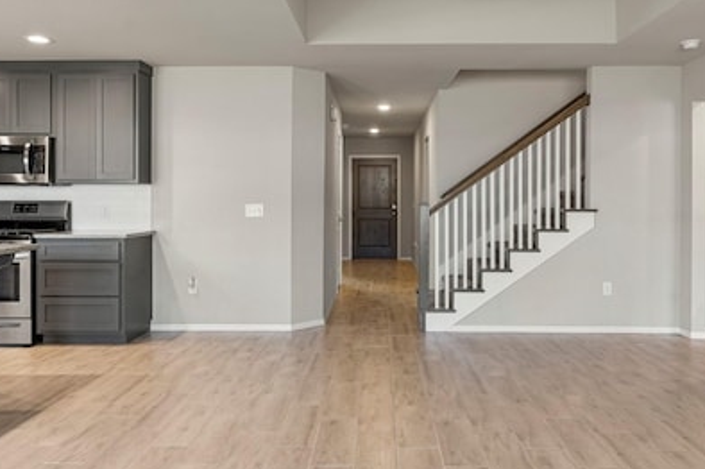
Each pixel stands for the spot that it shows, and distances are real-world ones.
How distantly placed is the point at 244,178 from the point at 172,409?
2.53 meters

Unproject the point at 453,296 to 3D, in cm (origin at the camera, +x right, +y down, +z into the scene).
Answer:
(95, 57, 557)

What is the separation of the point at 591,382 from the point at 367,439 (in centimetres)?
179

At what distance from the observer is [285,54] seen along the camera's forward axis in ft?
16.4

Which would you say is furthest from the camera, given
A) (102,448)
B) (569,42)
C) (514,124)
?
(514,124)

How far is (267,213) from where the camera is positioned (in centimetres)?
558

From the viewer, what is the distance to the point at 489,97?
21.9 ft

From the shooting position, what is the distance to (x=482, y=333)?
5.49 m

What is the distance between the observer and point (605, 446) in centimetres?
295

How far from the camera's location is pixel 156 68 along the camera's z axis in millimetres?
5564

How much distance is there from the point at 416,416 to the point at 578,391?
1161mm

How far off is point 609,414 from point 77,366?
144 inches

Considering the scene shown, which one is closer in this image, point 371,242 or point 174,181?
point 174,181

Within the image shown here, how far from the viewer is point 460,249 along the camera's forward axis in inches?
241

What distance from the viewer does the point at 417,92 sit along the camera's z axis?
6.73m

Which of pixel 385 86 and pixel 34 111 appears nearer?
pixel 34 111

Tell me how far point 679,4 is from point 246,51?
10.6 ft

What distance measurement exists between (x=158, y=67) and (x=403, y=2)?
2430mm

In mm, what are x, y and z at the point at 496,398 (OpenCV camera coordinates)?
(892, 1005, 3697)

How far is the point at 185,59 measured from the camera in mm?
5273

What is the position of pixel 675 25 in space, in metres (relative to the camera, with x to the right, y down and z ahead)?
(2.30, -1.48, 4.07)

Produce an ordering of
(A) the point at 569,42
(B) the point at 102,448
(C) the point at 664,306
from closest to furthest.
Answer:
(B) the point at 102,448
(A) the point at 569,42
(C) the point at 664,306
